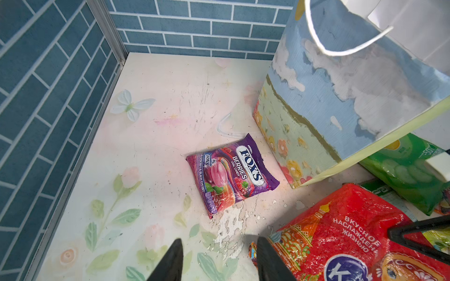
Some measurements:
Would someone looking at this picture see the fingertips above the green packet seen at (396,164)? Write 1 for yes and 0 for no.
0

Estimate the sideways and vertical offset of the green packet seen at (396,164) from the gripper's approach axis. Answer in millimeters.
right 364 millimeters; down 81 millimeters

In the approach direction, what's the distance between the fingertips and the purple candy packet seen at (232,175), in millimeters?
~210 millimeters

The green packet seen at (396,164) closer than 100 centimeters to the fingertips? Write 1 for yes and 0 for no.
1

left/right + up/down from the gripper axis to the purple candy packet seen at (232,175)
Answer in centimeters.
right 2.6 centimeters; down 10.4 centimeters

